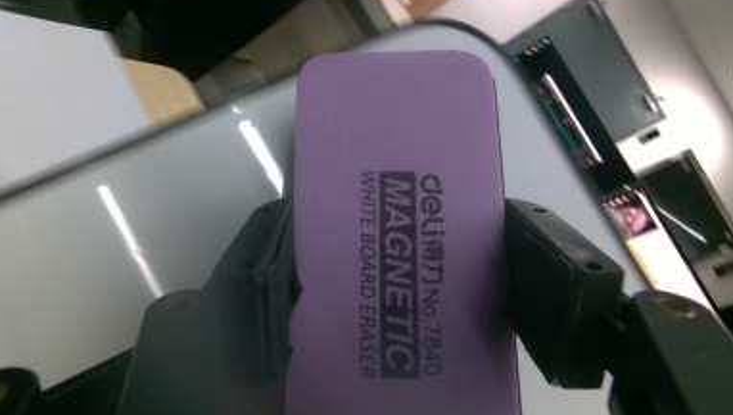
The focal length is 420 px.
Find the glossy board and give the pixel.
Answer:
(144, 252)

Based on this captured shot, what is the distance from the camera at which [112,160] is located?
11.1 centimetres

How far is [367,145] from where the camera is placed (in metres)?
0.087

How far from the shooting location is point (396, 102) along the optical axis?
8.8 centimetres

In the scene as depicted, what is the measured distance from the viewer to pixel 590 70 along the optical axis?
3.814 meters

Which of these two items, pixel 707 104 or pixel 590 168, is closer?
pixel 590 168

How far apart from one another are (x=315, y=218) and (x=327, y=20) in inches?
52.56

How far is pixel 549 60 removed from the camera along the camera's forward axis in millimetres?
1524

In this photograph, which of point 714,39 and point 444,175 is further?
point 714,39

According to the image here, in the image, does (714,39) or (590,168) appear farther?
(714,39)

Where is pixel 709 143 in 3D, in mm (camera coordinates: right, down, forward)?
(3017, -568, 3687)

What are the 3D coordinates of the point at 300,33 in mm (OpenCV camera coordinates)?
(-210, -551, 1311)

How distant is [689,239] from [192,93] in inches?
182.49

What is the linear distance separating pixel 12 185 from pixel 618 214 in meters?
1.668

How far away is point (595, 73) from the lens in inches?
150.00

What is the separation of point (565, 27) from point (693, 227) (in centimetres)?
215.4

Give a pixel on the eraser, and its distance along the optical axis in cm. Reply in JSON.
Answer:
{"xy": [400, 233], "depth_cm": 8.6}

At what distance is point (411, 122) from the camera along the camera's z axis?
88mm

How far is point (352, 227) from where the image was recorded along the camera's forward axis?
0.284 feet
